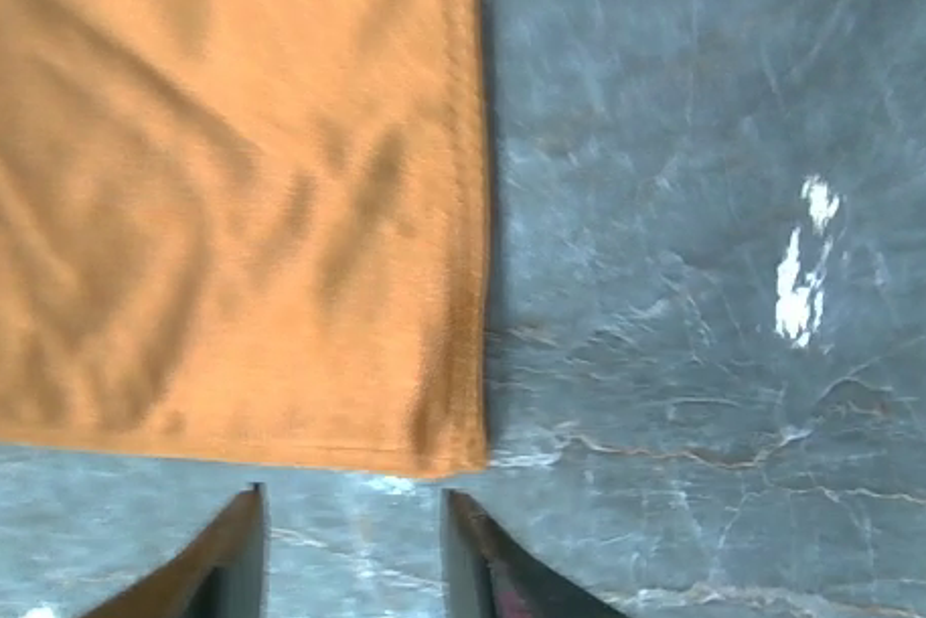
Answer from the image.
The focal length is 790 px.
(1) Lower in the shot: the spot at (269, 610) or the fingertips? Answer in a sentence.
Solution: In the shot, the spot at (269, 610) appears lower than the fingertips.
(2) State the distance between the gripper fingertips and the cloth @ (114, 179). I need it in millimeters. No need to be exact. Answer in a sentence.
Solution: I'd put it at 119 millimeters.
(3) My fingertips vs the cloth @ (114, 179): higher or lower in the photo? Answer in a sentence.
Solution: The fingertips are lower in the photo.
